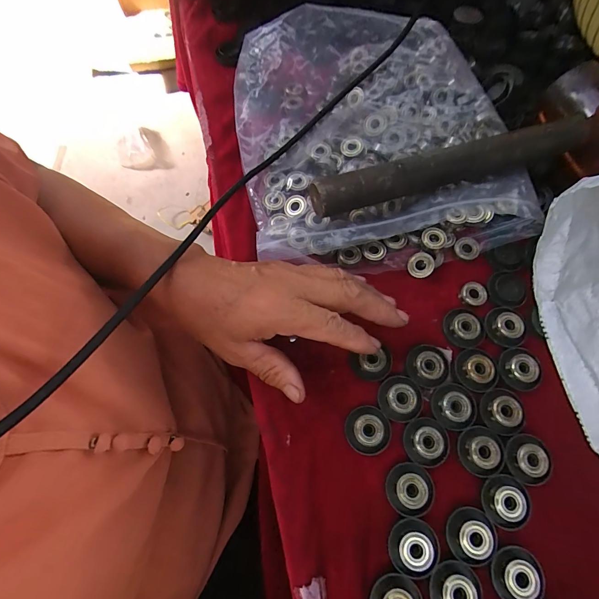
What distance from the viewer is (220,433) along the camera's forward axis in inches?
12.42

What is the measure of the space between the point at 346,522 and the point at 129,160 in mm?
1356

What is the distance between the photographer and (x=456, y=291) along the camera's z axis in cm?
28.8

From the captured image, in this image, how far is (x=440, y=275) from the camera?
0.290 m

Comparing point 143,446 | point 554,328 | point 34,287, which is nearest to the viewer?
point 34,287

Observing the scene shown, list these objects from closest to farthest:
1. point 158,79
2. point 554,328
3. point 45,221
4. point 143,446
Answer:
point 143,446 → point 45,221 → point 554,328 → point 158,79

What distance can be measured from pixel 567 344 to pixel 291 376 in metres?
0.221

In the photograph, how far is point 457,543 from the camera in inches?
8.76

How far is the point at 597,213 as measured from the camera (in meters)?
0.265

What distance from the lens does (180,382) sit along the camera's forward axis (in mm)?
290

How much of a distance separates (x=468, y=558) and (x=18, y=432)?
0.899 ft

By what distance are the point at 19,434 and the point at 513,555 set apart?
0.986 ft

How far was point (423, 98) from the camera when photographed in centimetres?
32.5

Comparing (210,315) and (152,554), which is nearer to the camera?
(210,315)

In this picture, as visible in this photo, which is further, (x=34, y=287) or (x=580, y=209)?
(x=580, y=209)

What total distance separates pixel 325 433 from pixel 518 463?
140 mm

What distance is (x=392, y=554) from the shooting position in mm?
217

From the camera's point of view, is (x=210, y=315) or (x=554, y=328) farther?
(x=554, y=328)

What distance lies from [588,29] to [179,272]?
0.447m

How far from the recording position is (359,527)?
0.225m

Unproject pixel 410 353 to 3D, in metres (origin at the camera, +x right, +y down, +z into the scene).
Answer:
(0.089, 0.043, 0.266)

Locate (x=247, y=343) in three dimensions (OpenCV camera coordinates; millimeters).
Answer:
(-34, 28, 217)

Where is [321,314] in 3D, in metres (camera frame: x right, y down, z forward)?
(0.014, 0.010, 0.209)
